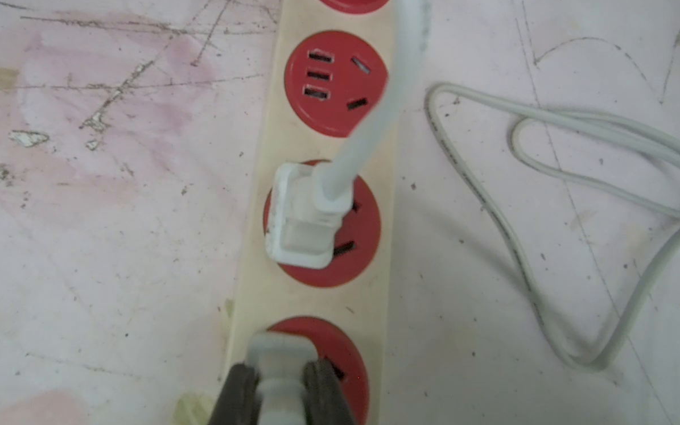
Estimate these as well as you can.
Input: What distance is the point at column 160, row 289 from the camera at (centimeters)?
Output: 13.1 centimeters.
Input: whats closer to the camera the point at column 436, row 19 or the point at column 361, row 362
Output: The point at column 361, row 362.
Input: What's the straight distance from the point at column 436, row 19 over to the point at column 564, row 324 (centimeters)?
Output: 13.6 centimeters.
Input: Say the depth of the point at column 564, row 324. Measure in centimeters.
Output: 18.2 centimeters.
Input: What's the distance to the point at column 491, row 107 from the camera position (centimeters)?
Output: 18.7 centimeters.
